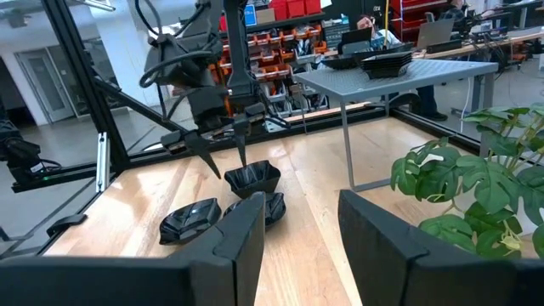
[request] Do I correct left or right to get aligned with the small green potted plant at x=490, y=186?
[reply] right
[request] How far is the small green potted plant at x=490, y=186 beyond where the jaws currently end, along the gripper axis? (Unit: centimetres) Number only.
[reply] 11.1
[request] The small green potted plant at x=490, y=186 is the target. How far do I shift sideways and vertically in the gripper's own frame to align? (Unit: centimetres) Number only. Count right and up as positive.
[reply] [17.5, -5.1]
